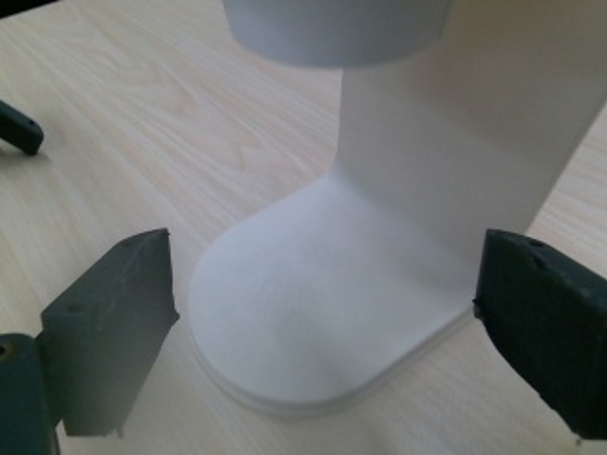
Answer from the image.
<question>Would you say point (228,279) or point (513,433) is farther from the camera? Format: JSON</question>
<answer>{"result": "point (228,279)"}</answer>
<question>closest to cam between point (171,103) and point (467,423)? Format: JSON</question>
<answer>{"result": "point (467,423)"}</answer>
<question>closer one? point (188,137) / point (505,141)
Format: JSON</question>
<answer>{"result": "point (505,141)"}</answer>
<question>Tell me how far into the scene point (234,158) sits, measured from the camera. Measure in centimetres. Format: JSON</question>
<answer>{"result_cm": 26.6}</answer>
